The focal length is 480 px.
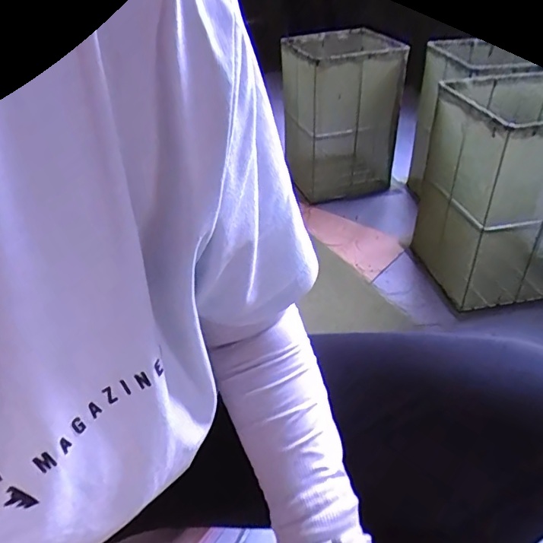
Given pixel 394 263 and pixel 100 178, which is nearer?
pixel 100 178

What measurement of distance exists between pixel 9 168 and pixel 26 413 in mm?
111

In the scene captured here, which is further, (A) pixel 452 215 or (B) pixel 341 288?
(B) pixel 341 288

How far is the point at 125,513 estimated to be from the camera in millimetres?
301

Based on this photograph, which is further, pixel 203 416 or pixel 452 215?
pixel 452 215

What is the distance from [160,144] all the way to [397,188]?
4.588 ft

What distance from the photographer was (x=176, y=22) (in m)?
0.191

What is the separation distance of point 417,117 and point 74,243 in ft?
4.100

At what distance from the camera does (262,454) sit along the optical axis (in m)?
0.357

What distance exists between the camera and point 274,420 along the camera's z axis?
0.351 metres

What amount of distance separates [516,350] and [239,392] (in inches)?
8.41

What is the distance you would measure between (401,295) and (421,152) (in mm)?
425

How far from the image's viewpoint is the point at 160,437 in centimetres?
28.3

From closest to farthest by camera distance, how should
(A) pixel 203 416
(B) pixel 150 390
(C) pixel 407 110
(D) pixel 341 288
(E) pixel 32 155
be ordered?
(E) pixel 32 155 → (B) pixel 150 390 → (A) pixel 203 416 → (D) pixel 341 288 → (C) pixel 407 110

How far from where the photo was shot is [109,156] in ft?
0.659

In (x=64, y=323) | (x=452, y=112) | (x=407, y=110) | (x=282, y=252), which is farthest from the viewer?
(x=407, y=110)

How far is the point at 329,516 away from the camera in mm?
322

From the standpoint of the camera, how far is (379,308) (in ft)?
3.644

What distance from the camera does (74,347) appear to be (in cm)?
22.5

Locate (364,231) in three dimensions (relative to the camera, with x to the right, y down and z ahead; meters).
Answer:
(0.256, -0.110, 1.327)

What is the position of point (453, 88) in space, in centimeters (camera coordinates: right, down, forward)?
(35.3, -35.5, 93.6)

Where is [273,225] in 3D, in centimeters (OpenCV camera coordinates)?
(0.1, -2.8, 29.1)

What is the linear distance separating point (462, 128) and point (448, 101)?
60mm
